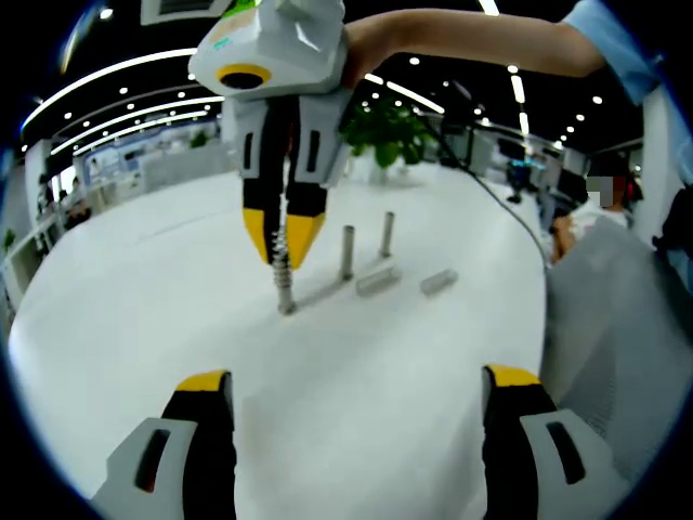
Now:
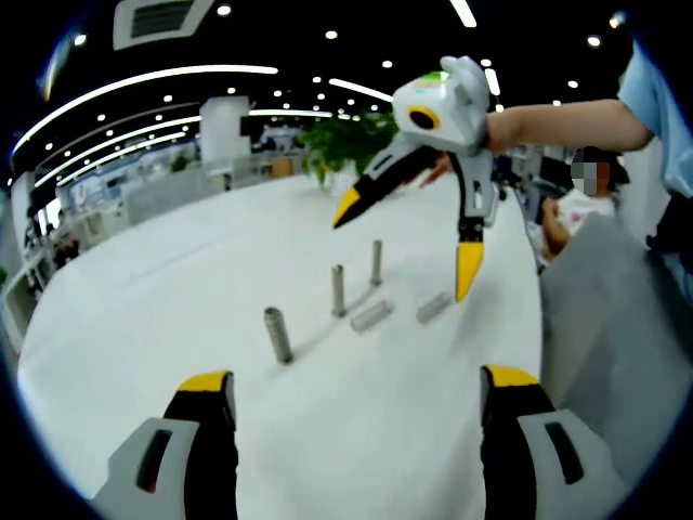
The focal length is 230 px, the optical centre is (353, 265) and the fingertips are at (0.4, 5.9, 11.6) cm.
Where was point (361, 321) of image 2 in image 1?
[366, 285]
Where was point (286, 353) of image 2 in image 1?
[289, 304]
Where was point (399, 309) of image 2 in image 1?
[404, 279]
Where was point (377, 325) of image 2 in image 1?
[382, 291]
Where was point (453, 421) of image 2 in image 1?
[455, 401]
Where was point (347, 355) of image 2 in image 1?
[350, 317]
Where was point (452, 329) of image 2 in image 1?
[456, 307]
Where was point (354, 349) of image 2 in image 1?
[358, 311]
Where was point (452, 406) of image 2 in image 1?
[451, 381]
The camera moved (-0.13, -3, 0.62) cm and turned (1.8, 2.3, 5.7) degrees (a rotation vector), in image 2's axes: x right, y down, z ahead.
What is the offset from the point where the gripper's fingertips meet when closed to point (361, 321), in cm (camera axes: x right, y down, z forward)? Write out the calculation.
In image 1: (366, 285)
Lens distortion: small
With the camera's turn undone = (366, 285) rotated by (-1.8, -2.3, -5.7) degrees = (359, 291)
Disparity in y = 291 − 321 = -30 px
Pixels from centre = 291 − 265 = 26 px
Depth = (focal length × move down − pixels from centre × move ahead) ÷ disparity = (230 × (-3) − 26 × 0.62) ÷ (-30) = (-690 − 16.12) ÷ (-30) = -706.12 ÷ (-30) = 23.5 cm
Right of the camera = (x − centre x) × depth ÷ focal length = (361 − 353) × 23.5 ÷ 230 = 0.8 cm
Down from the camera = (y − centre y) × depth ÷ focal length = (321 − 265) × 23.5 ÷ 230 = 5.7 cm
Offset = (right, down, depth) − fingertips = (0.8, 5.7, 23.5) − (0.4, 5.9, 11.6) = (0.4, -0.2, 11.9) cm
If I closed now, would that point be between the fingertips? no
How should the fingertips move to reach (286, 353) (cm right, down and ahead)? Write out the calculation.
In image 1: (289, 304)
Lens distortion: too large to triangulate
Estimated depth ≈ 18.2 cm
Right of the camera ≈ -5.8 cm
Down from the camera ≈ 7.6 cm
Offset = (right, down, depth) − fingertips = (-5.8, 7.6, 18.2) − (0.4, 5.9, 11.6) = (-6.2, 1.7, 6.6) cm
If I closed now, would that point be between the fingertips? no
